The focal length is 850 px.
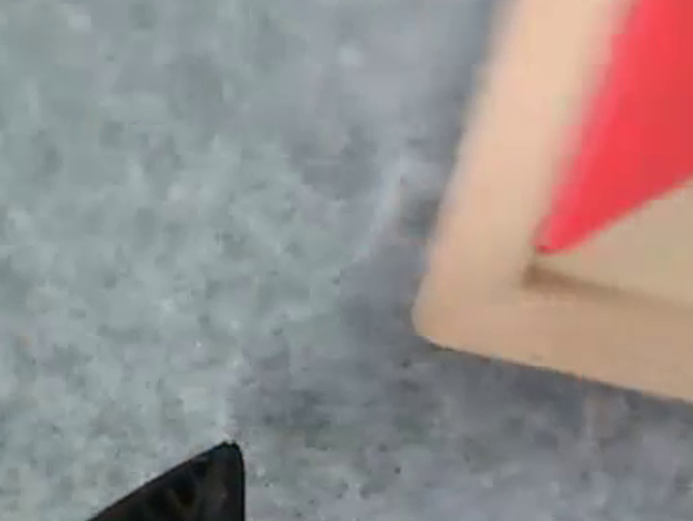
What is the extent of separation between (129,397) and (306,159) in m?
0.044

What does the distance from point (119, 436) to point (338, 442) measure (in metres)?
0.033

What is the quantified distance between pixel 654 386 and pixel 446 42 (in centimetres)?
5.3

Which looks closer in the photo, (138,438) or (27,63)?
(27,63)

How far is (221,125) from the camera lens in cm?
10.7

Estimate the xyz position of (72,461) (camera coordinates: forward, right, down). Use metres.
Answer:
(0.126, -0.042, 0.031)

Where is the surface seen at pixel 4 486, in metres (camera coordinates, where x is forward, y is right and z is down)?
(0.128, -0.053, 0.035)

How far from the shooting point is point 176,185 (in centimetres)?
11.0

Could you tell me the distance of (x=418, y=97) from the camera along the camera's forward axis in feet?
0.350

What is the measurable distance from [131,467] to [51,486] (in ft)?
0.043

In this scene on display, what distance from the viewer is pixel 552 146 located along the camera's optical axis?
0.337ft

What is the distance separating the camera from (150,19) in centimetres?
10.2

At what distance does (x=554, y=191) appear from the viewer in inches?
4.12

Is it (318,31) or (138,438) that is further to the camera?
(138,438)

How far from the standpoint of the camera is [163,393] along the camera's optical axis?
122 millimetres

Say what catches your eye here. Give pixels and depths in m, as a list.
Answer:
- tray (525,291): 0.111 m

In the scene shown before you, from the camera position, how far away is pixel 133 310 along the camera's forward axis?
0.117 meters
